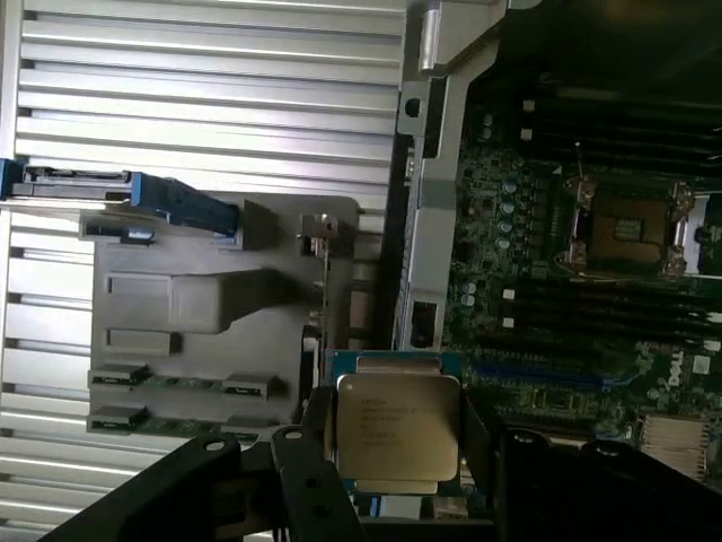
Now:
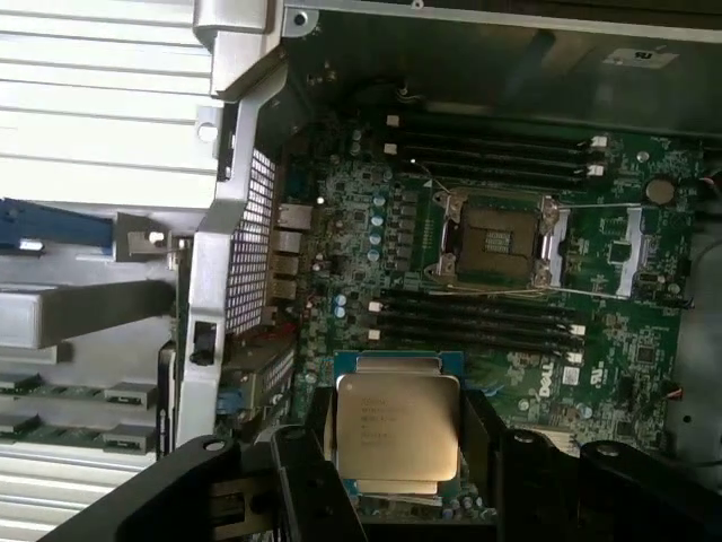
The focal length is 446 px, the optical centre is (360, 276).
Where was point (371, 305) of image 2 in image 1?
[505, 293]
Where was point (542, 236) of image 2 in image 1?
[674, 223]
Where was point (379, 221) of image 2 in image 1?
[510, 208]
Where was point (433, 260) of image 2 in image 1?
[562, 247]
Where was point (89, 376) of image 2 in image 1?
[199, 367]
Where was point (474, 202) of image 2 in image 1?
[604, 189]
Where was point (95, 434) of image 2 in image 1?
[209, 425]
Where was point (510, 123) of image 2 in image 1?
[642, 109]
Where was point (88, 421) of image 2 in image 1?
[200, 413]
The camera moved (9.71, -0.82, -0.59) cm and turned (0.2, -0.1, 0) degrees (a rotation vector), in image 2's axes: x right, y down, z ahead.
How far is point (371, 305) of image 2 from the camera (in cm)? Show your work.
Same point in image 1: (505, 293)
Lens distortion: small
Without the rotation = (505, 293) rotated by (-0.2, 0.1, 0) degrees = (506, 295)
Shift in x = 506 - 371 = 135 px
Pixels from centre = 506 - 360 = 146 px
Depth = (focal length * move right - pixels from centre * move ahead) / shift = (446 * 9.71 - 146 * (-0.59)) / 135 = (4330.66 - (-86.14)) / 135 = 4416.8 / 135 = 32.7 cm
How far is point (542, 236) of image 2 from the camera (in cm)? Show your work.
Same point in image 1: (674, 223)
Lens distortion: small
Without the rotation = (674, 223) rotated by (-0.2, 0.1, 0) degrees = (675, 225)
Shift in x = 675 - 542 = 133 px
Pixels from centre = 675 - 360 = 315 px
Depth = (focal length * move right - pixels from centre * move ahead) / shift = (446 * 9.71 - 315 * (-0.59)) / 133 = (4330.66 - (-185.85)) / 133 = 4516.51 / 133 = 34.0 cm
